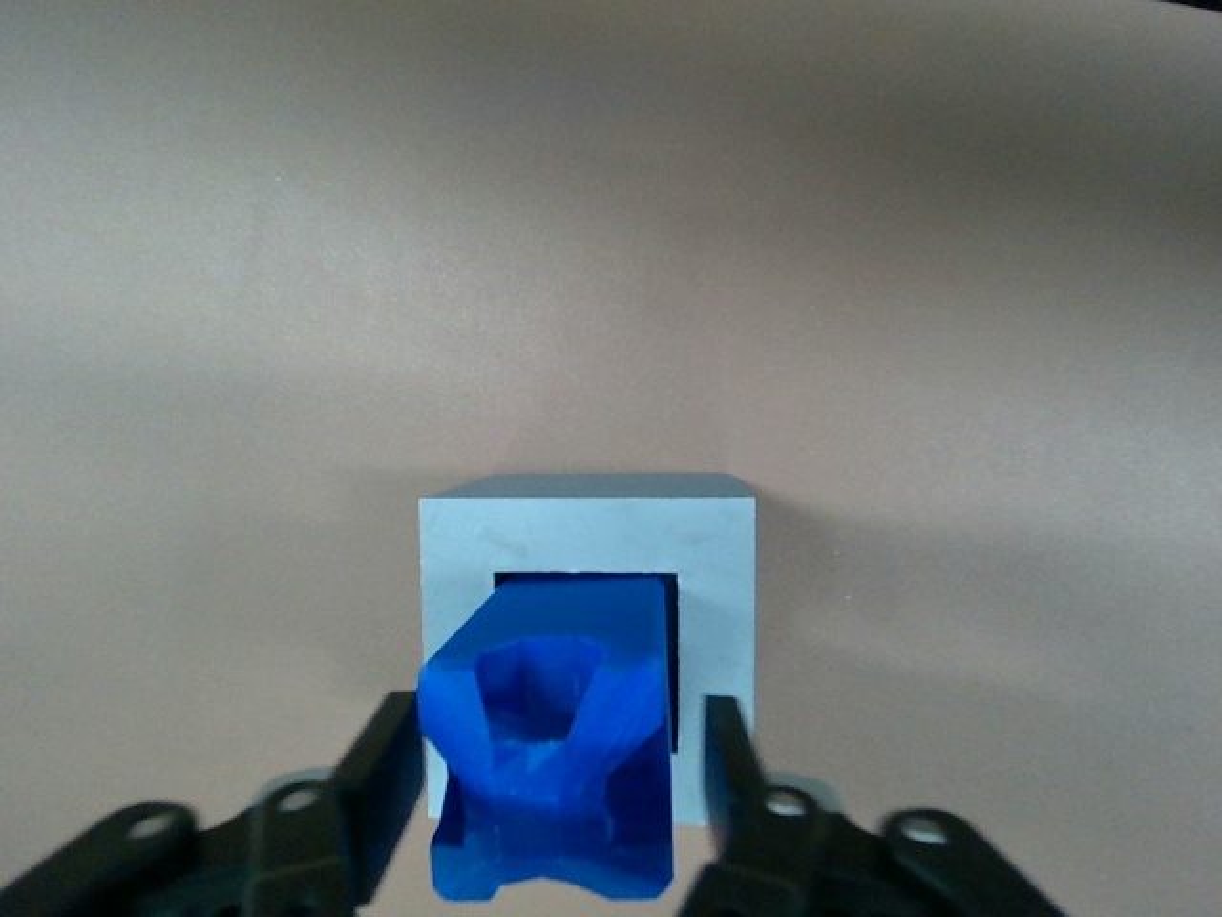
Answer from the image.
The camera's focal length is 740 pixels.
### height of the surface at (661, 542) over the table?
0.081m.

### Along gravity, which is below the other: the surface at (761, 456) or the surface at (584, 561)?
The surface at (761, 456).

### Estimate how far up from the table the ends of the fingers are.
0.121m.

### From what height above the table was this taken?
0.273m.

